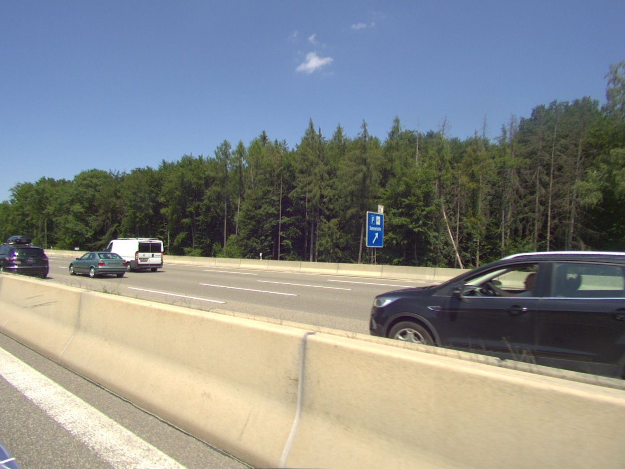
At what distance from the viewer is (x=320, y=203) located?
68.8 m

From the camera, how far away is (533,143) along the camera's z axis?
5565 cm

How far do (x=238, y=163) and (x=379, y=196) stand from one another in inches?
1080

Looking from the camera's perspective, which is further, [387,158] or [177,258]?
[387,158]

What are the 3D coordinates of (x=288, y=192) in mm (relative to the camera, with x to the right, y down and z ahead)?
(-4797, -7959, 75392)

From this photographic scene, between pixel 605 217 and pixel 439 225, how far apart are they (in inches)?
702

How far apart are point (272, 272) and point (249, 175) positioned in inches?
1629

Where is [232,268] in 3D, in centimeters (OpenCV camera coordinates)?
(-734, 301, 3522)

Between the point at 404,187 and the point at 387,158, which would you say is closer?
the point at 404,187

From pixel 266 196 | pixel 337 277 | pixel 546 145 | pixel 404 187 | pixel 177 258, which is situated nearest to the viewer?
pixel 177 258

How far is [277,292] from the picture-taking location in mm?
15455

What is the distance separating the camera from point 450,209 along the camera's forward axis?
70967 millimetres

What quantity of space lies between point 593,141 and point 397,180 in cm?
2075

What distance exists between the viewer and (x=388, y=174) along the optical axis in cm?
5973

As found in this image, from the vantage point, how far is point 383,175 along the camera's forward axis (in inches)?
2381

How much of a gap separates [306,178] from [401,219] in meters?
19.3

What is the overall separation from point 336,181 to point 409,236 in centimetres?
2052

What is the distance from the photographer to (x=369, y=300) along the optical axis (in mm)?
13981

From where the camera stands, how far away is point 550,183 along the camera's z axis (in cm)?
4852

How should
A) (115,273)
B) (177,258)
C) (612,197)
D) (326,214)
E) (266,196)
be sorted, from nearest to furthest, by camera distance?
(115,273) → (177,258) → (612,197) → (326,214) → (266,196)

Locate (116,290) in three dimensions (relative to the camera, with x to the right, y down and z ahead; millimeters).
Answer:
(-7490, 2101, 14376)

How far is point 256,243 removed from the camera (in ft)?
221
